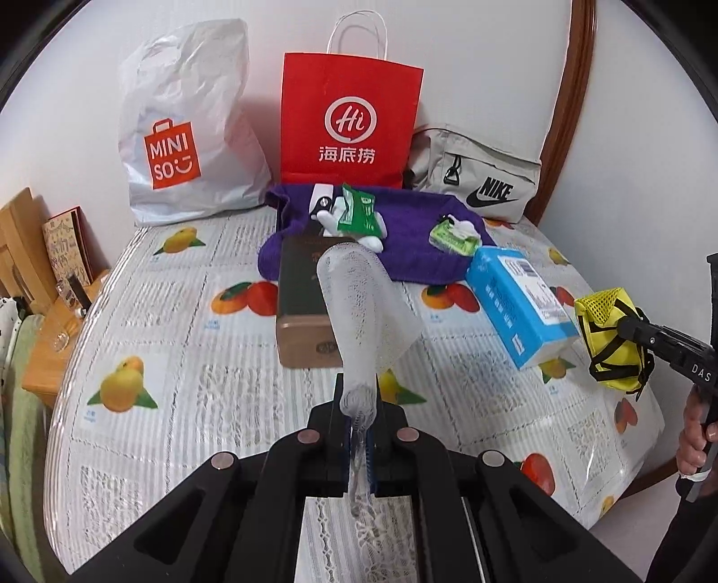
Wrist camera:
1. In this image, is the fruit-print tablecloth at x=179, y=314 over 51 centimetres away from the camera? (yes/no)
no
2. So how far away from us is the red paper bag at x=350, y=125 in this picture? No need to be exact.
38 centimetres
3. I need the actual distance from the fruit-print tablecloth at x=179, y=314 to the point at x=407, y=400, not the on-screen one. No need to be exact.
25 centimetres
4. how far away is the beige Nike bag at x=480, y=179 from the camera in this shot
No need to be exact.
47 centimetres
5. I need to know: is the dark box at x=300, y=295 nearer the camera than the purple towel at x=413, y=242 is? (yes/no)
yes
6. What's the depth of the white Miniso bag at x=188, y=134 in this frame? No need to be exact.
26 centimetres
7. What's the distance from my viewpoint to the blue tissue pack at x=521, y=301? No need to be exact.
27 centimetres
